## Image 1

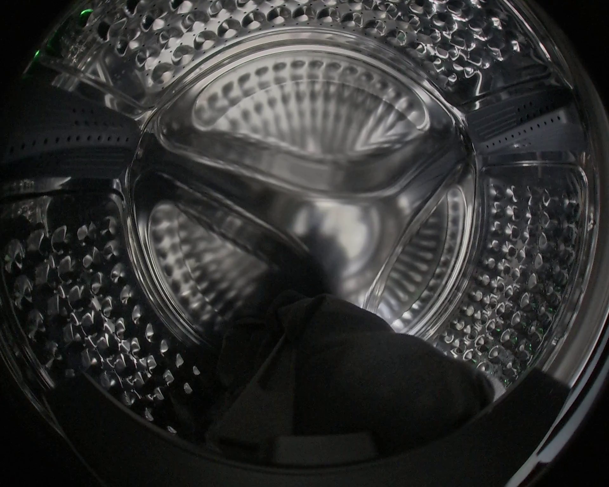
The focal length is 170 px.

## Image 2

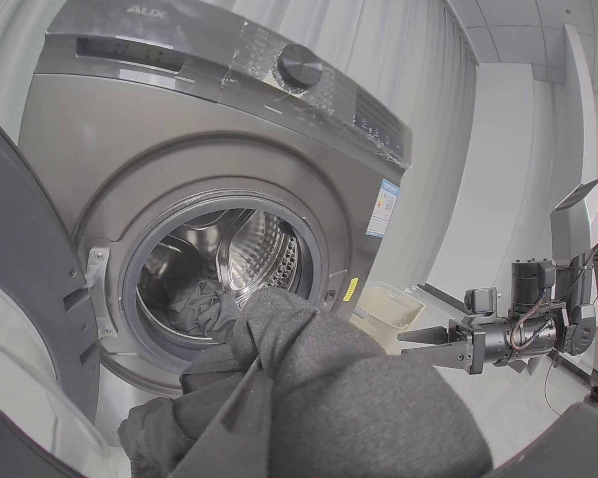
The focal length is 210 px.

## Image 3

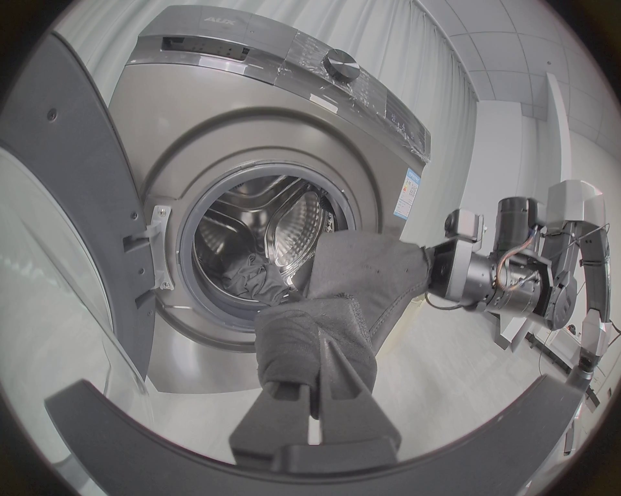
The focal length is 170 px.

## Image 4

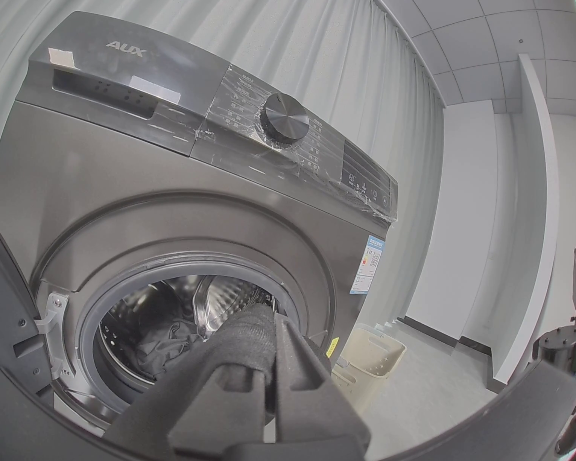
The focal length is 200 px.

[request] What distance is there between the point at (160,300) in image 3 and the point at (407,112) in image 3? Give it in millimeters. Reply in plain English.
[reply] 586 millimetres or so.
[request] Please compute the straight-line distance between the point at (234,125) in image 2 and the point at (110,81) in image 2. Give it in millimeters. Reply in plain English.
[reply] Best guess: 141 millimetres.
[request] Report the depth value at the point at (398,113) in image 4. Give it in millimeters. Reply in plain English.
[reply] Estimated at 1300 millimetres.
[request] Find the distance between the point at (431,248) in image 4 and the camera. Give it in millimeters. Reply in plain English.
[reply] Looks like 2051 millimetres.
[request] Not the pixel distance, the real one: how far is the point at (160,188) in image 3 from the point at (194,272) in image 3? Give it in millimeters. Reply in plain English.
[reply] It's about 133 millimetres.
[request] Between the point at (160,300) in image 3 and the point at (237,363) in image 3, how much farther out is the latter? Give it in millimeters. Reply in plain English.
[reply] Close to 119 millimetres.
